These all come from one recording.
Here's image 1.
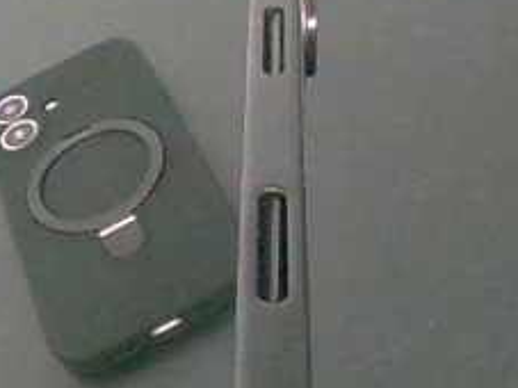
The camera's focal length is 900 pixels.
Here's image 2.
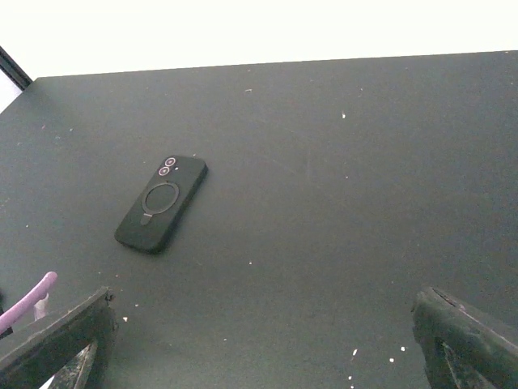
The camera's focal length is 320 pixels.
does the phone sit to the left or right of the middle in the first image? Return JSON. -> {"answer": "left"}
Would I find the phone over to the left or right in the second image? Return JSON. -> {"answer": "left"}
